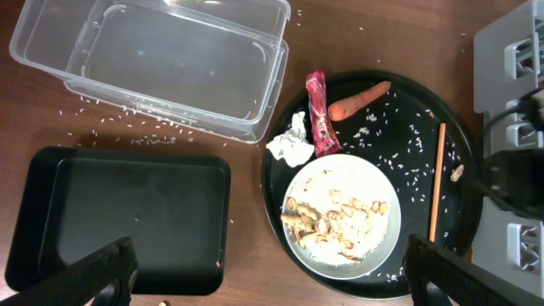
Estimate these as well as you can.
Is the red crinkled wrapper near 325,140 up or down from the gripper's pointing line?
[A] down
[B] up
A
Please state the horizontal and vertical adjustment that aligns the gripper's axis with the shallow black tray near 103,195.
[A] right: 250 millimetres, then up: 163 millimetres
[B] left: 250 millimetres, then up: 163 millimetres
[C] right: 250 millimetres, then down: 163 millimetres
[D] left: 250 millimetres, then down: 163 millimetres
D
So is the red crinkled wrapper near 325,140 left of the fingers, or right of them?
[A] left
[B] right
B
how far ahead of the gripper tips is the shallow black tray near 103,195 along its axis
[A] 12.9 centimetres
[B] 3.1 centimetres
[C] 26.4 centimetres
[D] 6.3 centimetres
C
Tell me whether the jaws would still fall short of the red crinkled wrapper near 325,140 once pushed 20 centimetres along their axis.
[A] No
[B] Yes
B
